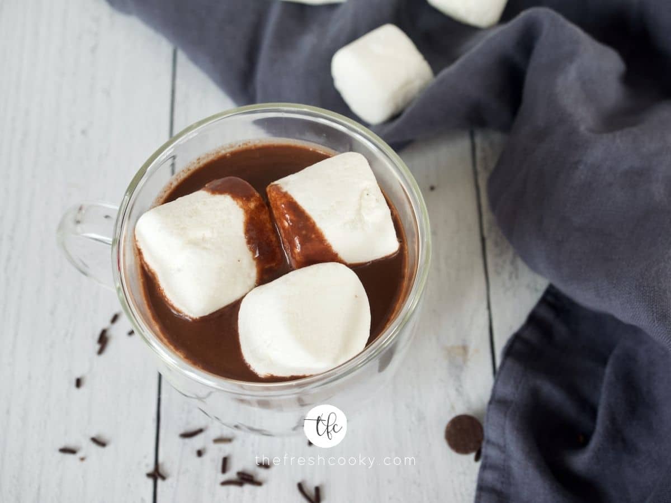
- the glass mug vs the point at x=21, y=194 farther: The point at x=21, y=194
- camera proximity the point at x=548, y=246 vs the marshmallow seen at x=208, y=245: The marshmallow seen at x=208, y=245
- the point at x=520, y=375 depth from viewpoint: 36.8cm
